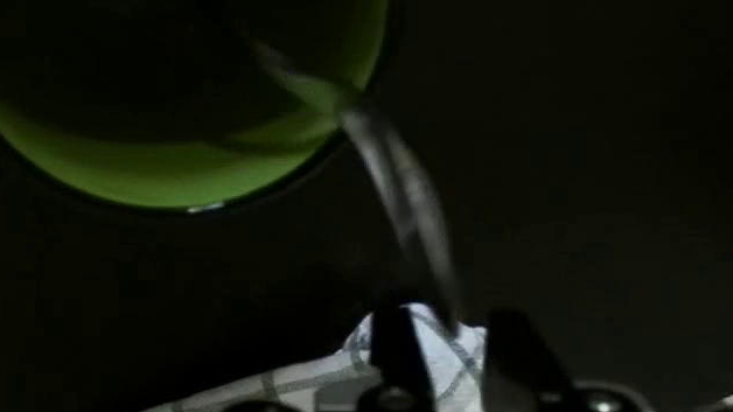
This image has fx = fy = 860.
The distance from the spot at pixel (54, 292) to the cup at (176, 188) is 14.3 cm.
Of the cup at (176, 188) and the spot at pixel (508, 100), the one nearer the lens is the cup at (176, 188).
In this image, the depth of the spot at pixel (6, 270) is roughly 29.1 cm.
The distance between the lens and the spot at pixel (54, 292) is 30.1 cm.
